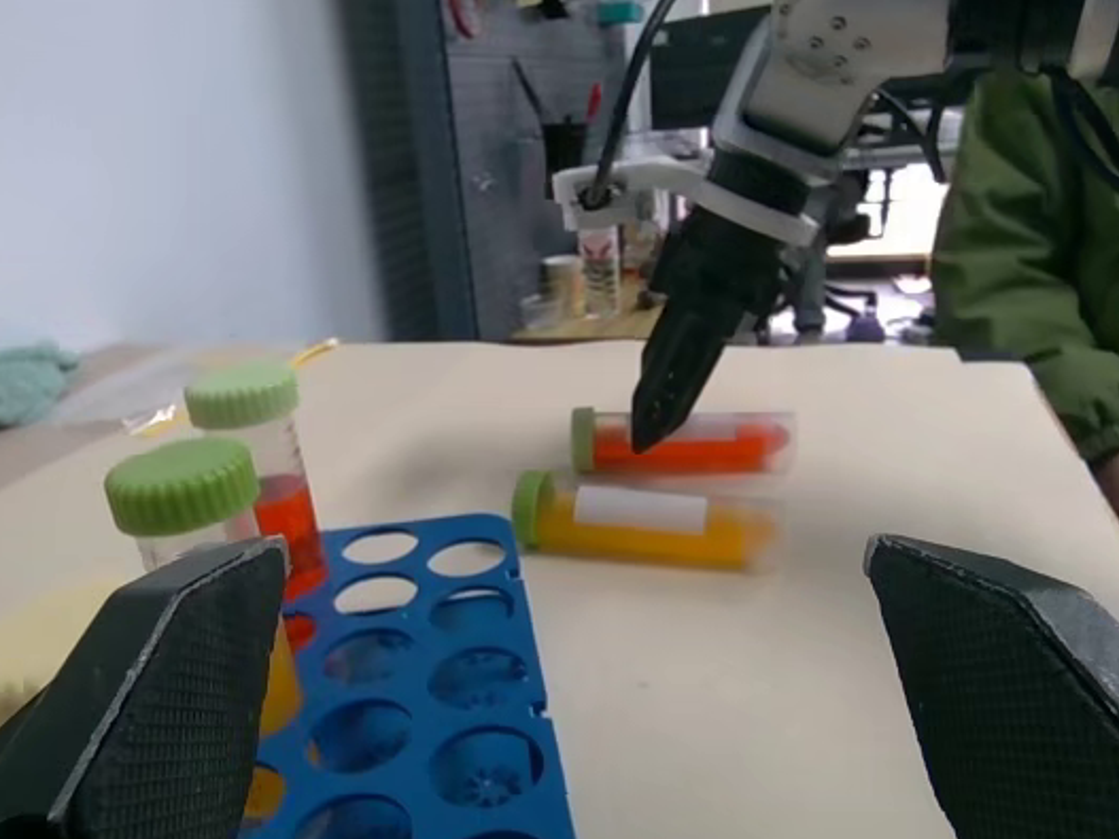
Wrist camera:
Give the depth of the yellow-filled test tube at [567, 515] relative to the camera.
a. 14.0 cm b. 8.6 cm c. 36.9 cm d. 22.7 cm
c
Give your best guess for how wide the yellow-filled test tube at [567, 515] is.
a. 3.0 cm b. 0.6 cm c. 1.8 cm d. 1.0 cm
a
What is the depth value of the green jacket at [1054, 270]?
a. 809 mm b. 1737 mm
a
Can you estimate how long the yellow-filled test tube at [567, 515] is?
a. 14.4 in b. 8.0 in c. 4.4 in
c
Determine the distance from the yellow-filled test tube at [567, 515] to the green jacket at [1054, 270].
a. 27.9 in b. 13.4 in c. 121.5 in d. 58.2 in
a
